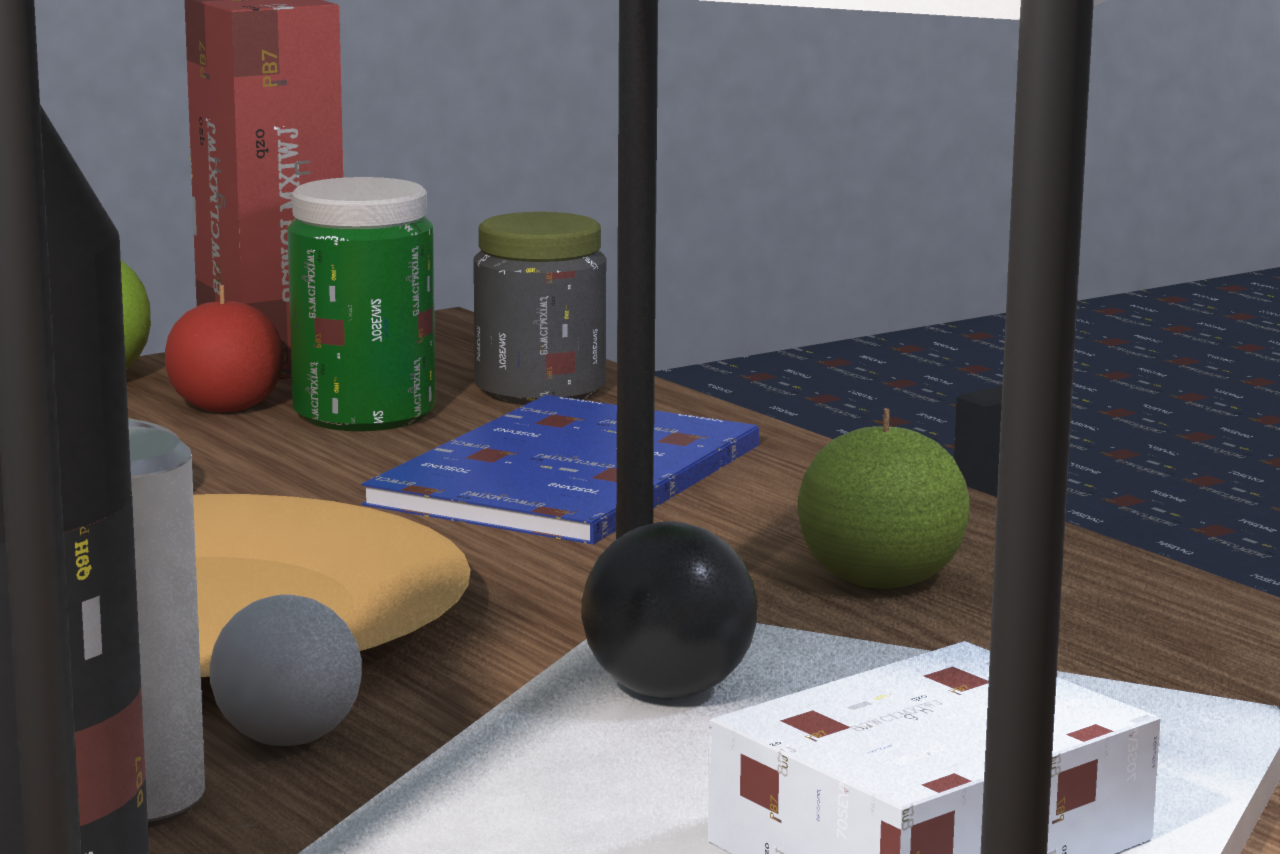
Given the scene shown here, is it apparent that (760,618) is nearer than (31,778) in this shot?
No

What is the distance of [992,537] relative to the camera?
1242 mm

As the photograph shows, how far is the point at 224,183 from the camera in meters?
1.483

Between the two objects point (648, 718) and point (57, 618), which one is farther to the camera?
point (648, 718)

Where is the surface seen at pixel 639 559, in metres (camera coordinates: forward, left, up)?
(0.975, 0.000, -0.049)

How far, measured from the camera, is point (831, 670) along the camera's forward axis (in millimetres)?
1032

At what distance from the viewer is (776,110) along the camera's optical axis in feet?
15.869

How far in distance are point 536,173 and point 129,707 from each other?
12.548 ft

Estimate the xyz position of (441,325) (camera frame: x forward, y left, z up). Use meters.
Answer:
(1.635, 0.123, 0.063)

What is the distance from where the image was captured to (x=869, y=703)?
88.0cm

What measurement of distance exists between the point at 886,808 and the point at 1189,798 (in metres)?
0.162

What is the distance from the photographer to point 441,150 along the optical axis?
4454 millimetres

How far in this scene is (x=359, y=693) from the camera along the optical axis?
1046 millimetres

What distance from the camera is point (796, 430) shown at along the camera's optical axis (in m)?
1.415

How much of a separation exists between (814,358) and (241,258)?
3.483 m

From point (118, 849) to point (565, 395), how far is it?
0.692m

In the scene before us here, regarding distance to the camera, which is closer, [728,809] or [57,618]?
[57,618]
